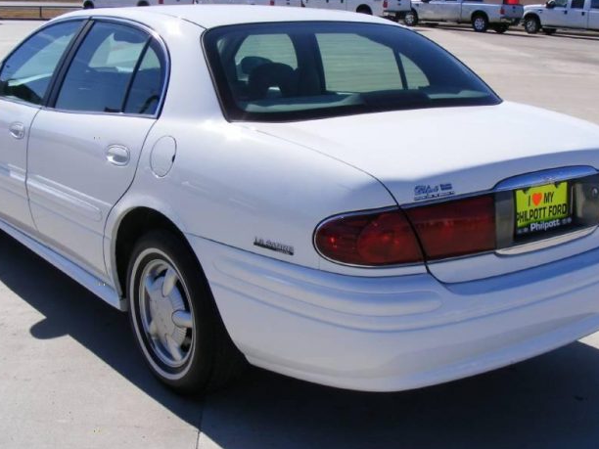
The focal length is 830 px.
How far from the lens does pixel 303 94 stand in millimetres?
3709

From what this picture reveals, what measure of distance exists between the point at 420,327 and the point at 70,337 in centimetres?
211

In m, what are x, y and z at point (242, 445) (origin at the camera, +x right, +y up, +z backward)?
(-0.22, -0.86, -3.22)

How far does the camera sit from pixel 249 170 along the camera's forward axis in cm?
299

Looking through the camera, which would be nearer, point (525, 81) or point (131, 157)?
point (131, 157)

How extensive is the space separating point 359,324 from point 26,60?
9.86 feet

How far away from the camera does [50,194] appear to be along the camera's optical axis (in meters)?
4.11

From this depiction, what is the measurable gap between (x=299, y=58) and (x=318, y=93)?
0.30 meters

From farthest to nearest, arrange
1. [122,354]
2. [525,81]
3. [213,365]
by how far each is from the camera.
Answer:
1. [525,81]
2. [122,354]
3. [213,365]

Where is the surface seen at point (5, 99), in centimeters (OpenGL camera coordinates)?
(-168, 72, -470)

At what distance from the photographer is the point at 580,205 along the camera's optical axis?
3.20 meters

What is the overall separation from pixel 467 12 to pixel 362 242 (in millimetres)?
35640

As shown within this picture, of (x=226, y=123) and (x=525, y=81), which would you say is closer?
(x=226, y=123)

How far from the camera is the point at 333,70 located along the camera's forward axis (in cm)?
431

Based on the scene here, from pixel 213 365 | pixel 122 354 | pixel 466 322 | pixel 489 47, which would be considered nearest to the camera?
pixel 466 322

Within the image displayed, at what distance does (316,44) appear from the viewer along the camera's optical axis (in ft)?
13.2

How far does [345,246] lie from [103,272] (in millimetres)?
1562

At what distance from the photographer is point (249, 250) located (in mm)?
2964

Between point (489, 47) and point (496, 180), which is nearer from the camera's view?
point (496, 180)

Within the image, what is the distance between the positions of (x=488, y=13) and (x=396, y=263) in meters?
34.6

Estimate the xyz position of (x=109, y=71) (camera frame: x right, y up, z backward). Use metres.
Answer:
(-0.94, 0.75, -4.07)

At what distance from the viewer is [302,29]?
13.2 feet

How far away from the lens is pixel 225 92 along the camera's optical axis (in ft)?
11.1
